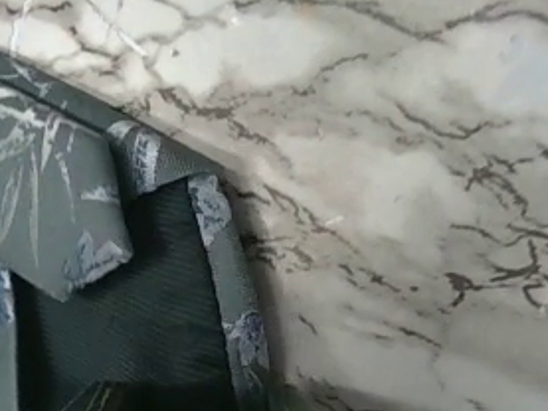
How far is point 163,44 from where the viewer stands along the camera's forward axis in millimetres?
150

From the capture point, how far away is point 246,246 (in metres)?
0.148

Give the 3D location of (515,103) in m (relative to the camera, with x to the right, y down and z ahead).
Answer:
(0.037, -0.016, 0.126)

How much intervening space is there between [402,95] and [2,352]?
0.098m

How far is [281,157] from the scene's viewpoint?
14.3 centimetres

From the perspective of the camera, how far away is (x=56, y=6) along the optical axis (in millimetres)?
159

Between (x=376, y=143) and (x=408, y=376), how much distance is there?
0.137ft

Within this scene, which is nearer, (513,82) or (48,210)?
(513,82)

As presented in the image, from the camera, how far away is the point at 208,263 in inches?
5.66

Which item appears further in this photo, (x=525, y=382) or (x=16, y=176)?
(x=16, y=176)

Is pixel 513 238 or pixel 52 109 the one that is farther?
pixel 52 109

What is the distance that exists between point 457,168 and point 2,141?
0.086 metres

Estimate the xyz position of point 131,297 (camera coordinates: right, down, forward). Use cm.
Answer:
(-2.8, 1.8, 15.1)

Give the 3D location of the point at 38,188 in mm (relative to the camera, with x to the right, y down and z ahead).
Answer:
(-45, -3, 148)

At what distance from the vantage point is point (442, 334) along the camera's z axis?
13.5 cm

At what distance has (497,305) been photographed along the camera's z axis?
131 millimetres

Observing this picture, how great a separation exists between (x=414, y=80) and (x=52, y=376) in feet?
0.310

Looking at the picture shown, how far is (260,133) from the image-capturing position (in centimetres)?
14.4

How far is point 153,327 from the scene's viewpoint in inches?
5.87

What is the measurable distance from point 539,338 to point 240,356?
52mm

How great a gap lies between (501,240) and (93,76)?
0.277ft
